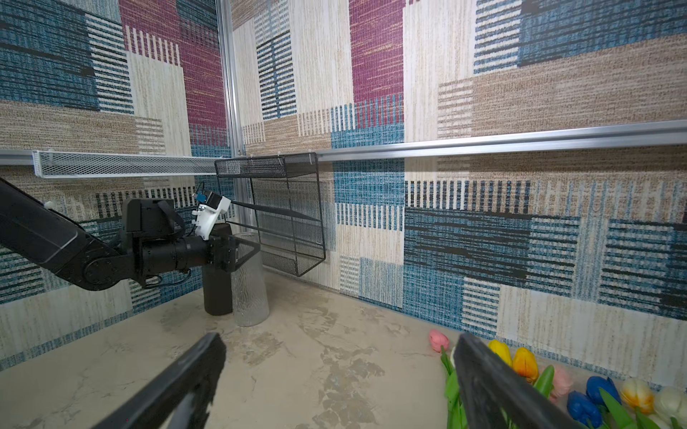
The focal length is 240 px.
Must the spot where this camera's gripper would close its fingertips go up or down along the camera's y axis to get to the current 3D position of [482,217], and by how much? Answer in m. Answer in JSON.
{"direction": "up", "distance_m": 0.039}

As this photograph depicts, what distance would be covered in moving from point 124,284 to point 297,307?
0.491 m

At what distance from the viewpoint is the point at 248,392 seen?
40.6 centimetres

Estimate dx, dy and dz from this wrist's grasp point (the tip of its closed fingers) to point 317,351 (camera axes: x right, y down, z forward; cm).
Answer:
(-4.5, 21.5, 39.7)

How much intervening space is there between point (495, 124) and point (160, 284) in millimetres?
958

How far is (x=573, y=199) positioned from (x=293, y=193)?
0.685 metres

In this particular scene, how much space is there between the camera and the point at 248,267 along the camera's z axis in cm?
55.3

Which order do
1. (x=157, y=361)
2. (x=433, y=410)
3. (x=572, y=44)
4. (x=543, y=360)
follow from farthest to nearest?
(x=157, y=361) → (x=543, y=360) → (x=572, y=44) → (x=433, y=410)

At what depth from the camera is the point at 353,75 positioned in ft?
2.013

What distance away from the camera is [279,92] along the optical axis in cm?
76.3

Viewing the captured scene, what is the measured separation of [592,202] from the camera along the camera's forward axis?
0.418 metres

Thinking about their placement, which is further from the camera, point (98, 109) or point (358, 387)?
point (98, 109)

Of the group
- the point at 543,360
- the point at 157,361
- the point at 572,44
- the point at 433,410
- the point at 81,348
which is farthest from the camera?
the point at 81,348

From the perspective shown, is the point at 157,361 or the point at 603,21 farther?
the point at 157,361

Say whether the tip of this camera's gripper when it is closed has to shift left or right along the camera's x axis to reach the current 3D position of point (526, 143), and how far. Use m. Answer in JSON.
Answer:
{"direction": "right", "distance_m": 0.320}

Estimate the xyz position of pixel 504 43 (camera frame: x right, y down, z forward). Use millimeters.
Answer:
(301, -287, 441)

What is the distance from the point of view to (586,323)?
0.444 meters

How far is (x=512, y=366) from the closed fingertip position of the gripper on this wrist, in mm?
425

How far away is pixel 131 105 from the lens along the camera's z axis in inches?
26.11

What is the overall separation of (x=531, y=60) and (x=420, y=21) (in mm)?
226

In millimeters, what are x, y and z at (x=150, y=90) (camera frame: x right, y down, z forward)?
(-544, -326, 697)

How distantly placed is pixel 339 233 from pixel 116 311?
2.127ft

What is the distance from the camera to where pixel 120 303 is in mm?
671

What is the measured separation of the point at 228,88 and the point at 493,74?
0.822 metres

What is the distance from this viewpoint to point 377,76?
22.90 inches

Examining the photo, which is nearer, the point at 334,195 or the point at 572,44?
the point at 572,44

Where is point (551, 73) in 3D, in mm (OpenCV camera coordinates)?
(365, -222, 416)
